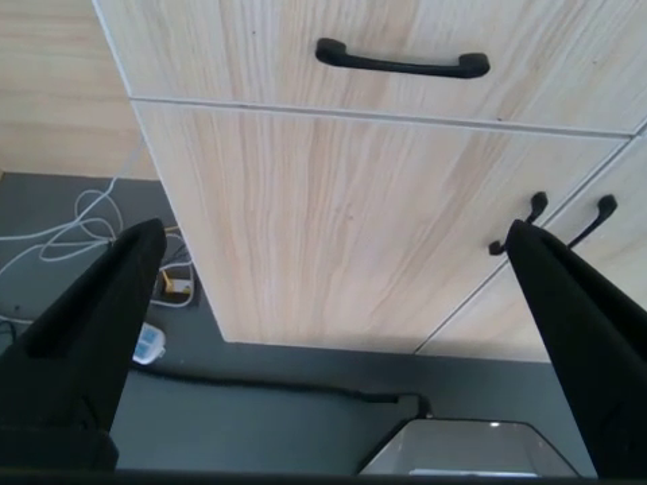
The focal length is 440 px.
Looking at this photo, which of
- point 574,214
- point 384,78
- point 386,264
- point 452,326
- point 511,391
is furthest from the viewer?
point 511,391

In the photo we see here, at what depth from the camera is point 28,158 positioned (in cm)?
110.3

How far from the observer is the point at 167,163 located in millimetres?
444

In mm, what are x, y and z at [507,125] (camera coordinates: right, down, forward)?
(154, -98, 386)

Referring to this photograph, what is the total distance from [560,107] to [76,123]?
98.9 centimetres

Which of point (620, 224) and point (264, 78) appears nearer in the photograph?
point (264, 78)

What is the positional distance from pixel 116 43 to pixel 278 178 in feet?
0.618

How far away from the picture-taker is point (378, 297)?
28.46 inches

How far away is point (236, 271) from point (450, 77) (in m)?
0.426

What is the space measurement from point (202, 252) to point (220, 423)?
0.493 m

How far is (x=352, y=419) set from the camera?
3.155ft

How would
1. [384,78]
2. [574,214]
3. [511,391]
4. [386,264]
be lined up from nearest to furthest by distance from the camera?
[384,78] → [574,214] → [386,264] → [511,391]

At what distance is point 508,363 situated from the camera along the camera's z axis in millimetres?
1042

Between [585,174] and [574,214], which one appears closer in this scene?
[585,174]

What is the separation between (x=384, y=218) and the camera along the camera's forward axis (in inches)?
20.51

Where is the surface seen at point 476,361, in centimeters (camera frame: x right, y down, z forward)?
(34.8, 27.2, 103.6)

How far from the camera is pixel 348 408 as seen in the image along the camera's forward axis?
970 mm

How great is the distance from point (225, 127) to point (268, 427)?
732 millimetres

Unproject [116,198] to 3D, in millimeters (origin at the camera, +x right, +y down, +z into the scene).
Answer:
(-523, -111, 1128)

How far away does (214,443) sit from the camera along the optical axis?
0.916 m

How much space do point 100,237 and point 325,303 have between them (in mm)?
650

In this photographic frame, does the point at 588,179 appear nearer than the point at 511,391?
Yes

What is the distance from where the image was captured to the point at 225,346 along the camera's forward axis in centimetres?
100.5
